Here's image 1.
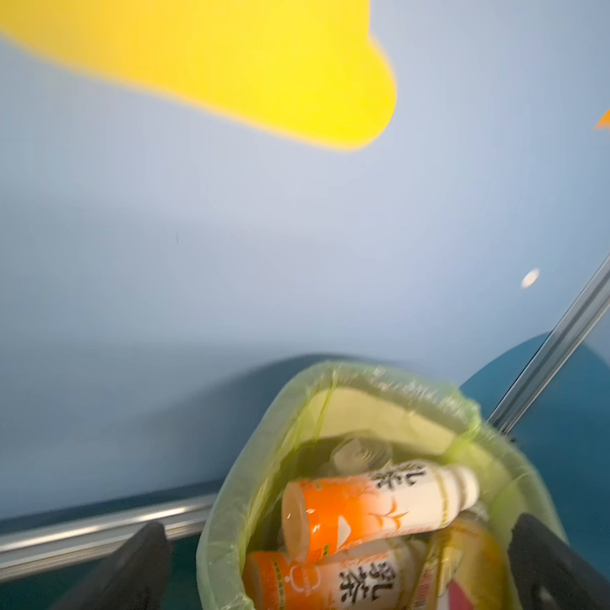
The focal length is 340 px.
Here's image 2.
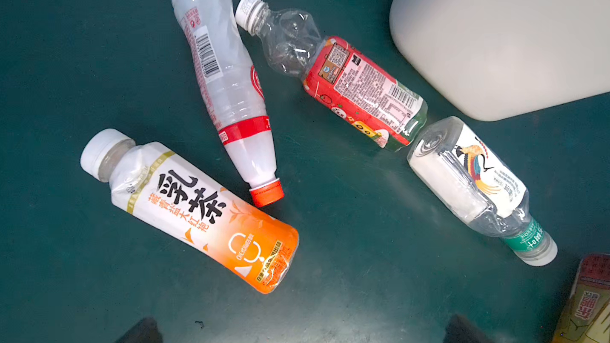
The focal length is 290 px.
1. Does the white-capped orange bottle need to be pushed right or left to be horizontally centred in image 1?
Left
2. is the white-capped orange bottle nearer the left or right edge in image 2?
Left
